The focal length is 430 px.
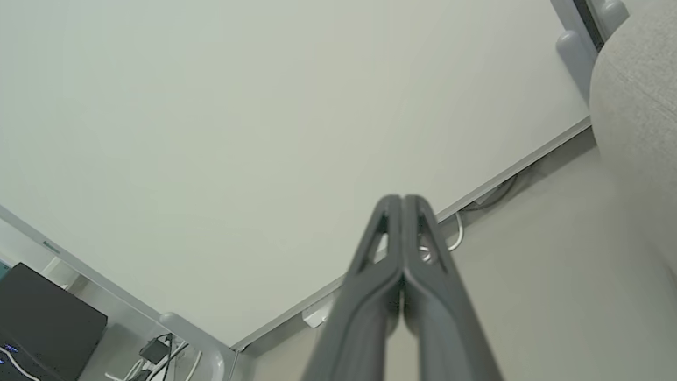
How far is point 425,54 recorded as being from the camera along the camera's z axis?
66.5 cm

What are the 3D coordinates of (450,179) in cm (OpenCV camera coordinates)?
(20.9, -2.0, 78.3)

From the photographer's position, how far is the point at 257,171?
0.785 metres

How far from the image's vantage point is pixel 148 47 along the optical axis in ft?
2.231

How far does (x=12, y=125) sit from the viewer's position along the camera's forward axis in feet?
2.482

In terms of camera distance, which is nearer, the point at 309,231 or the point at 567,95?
the point at 567,95

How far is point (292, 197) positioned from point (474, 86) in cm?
38.2

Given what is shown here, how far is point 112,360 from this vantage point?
6.102ft

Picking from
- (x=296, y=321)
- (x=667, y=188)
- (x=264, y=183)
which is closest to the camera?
(x=667, y=188)

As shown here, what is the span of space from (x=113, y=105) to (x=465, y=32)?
56.7 centimetres

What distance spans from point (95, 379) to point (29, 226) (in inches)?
49.56

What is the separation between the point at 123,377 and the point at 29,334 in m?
0.597

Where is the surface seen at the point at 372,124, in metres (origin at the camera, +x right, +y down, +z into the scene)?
(0.058, -0.112, 0.731)

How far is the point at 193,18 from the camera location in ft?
2.148

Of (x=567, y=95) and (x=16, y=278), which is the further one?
(x=16, y=278)

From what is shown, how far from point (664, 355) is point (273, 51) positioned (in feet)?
2.204

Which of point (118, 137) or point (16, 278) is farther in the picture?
point (16, 278)

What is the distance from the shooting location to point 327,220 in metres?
0.838

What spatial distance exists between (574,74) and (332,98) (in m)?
0.409

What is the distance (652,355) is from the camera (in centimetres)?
46.0

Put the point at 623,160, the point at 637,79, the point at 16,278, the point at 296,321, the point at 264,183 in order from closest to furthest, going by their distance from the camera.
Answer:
the point at 637,79 → the point at 623,160 → the point at 264,183 → the point at 296,321 → the point at 16,278

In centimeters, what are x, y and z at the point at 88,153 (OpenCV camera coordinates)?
(-41.5, -6.2, 77.9)

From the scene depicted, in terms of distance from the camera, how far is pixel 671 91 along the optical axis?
272mm
